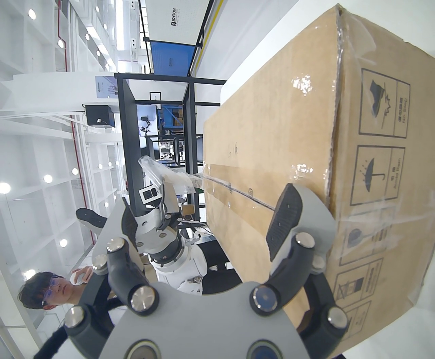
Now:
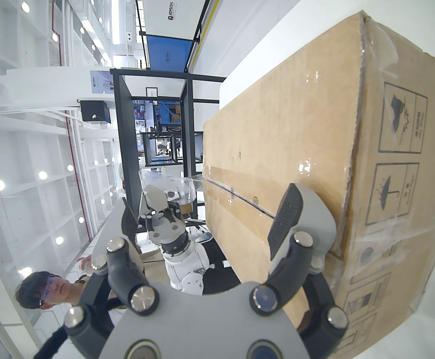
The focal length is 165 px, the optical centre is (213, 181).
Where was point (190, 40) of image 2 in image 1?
[192, 45]
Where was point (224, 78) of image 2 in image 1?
[225, 81]
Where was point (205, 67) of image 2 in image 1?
[208, 71]
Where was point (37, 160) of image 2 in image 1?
[43, 163]
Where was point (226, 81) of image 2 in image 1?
[226, 83]
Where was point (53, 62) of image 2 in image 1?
[59, 68]
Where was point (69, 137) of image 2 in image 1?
[74, 141]
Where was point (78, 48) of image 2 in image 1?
[84, 54]
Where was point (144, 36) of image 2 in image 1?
[148, 42]
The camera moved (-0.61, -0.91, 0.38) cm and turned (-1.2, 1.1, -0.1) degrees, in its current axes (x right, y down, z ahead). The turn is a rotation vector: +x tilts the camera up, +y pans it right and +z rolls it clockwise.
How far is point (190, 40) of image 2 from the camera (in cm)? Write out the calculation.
Match in image 1: (192, 45)
Lens distortion: too large to triangulate
Depth ≈ 281.1 cm
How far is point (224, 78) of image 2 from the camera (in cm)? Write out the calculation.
Match in image 1: (225, 81)
Lens distortion: too large to triangulate
Depth ≈ 86.5 cm
